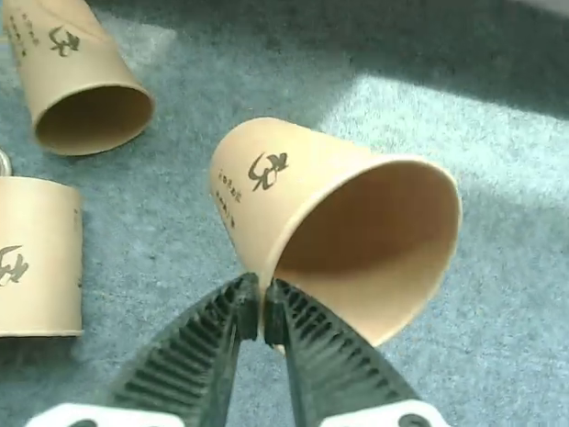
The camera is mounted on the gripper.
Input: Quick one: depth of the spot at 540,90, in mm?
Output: That's 364 mm.
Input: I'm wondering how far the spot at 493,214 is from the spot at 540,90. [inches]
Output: Roughly 4.9 in in a straight line.
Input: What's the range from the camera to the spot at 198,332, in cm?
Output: I'd estimate 9.9 cm.
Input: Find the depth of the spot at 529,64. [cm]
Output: It's about 36.5 cm away.
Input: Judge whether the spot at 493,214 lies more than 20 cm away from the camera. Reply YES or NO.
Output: YES
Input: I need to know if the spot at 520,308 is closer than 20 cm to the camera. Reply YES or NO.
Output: NO
